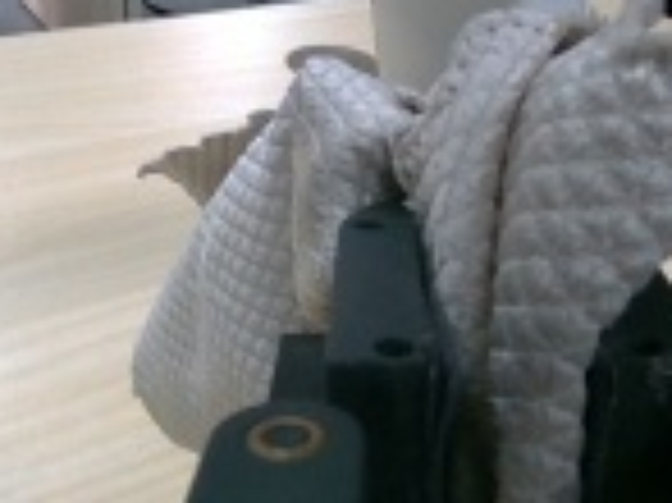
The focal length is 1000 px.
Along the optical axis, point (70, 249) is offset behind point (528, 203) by 27.2 centimetres.
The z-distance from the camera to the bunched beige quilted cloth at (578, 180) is 7.9 centimetres.
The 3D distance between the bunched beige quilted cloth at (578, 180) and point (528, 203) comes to 0.5 centimetres.
